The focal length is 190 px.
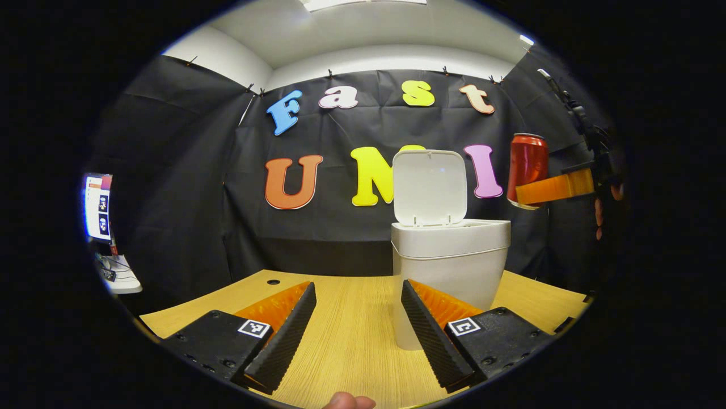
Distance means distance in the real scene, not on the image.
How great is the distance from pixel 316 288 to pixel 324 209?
361 mm

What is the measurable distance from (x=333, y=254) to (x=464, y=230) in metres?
0.581

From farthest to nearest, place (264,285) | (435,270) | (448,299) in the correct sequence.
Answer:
(264,285)
(435,270)
(448,299)

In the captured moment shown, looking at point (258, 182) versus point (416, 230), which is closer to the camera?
point (416, 230)

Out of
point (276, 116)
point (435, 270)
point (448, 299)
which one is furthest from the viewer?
point (276, 116)

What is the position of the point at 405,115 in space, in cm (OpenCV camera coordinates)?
(22.3, -52.4, 77.7)

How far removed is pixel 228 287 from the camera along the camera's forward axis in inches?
18.07

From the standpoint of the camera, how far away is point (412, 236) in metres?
0.226

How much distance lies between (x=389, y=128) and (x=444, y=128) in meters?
0.282

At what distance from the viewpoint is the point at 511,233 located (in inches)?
24.60

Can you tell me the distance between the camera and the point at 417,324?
0.312 ft

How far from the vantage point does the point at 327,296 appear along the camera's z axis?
1.636ft

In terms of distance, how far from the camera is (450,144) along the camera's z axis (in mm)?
732

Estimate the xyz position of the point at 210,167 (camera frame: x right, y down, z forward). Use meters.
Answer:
(-0.731, -0.226, 0.634)

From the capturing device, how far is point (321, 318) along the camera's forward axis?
368 mm

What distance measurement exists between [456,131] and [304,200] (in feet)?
2.691

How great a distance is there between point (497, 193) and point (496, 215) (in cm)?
11.4

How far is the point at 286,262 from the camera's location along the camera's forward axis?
72.5 centimetres

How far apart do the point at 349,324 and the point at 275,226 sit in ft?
1.872

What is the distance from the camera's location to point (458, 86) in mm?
738

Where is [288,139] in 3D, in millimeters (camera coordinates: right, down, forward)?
(-366, -396, 809)

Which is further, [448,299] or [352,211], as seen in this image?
[352,211]
